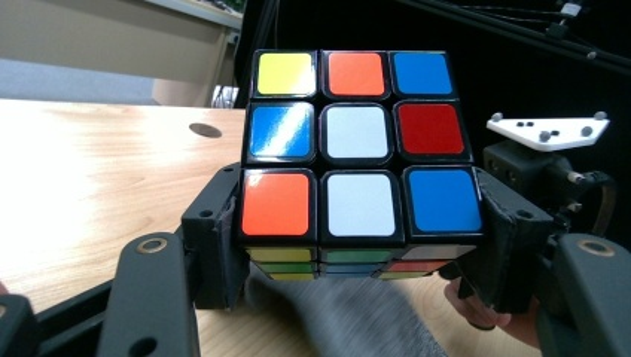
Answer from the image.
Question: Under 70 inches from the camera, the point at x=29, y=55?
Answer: Yes

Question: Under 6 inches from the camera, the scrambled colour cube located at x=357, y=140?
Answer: Yes

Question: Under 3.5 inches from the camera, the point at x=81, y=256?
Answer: No

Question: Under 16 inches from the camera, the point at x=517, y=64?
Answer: No

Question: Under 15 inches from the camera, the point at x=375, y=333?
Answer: Yes

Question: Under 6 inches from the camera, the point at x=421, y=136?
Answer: Yes

